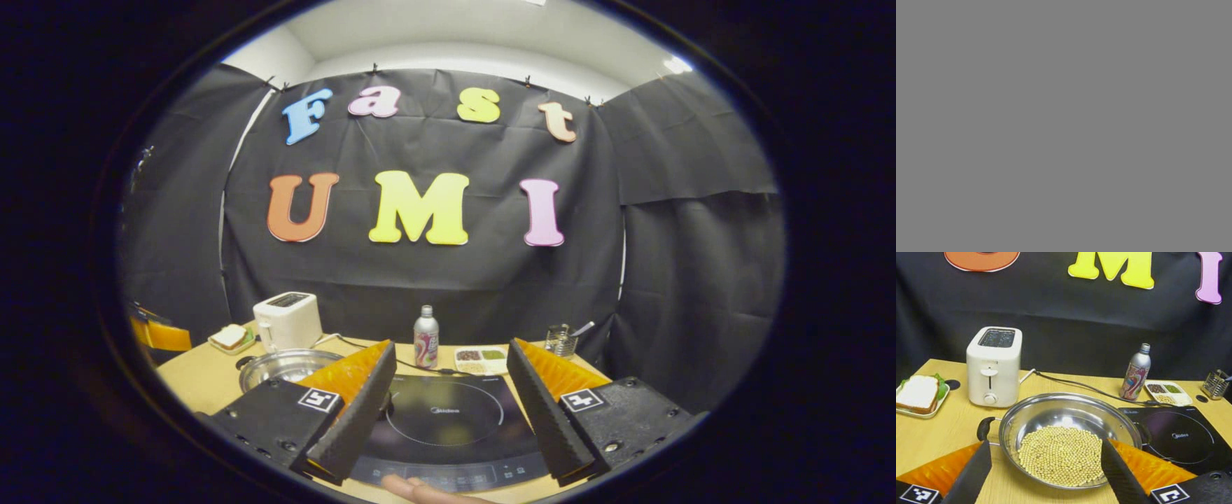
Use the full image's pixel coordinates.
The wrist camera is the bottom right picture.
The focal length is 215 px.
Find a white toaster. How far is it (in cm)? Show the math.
Location: (994, 366)
Opposite edges: (966, 364), (1020, 368)
Size in pixels = sqrt((1020 - 966)^2 + (368 - 364)^2) = 54 px
Real size: about 11.4 cm
Depth = focal length * real size / size in pixels = 215 * 11.4 / 54 = 45.4 cm
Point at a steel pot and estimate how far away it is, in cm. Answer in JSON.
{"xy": [1063, 408], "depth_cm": 43.7}
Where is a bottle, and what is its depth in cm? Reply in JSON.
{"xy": [1137, 371], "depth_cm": 52.5}
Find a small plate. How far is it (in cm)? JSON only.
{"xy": [922, 415], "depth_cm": 37.1}
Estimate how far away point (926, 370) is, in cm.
57.2
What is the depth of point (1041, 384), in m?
0.598
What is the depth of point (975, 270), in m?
0.635
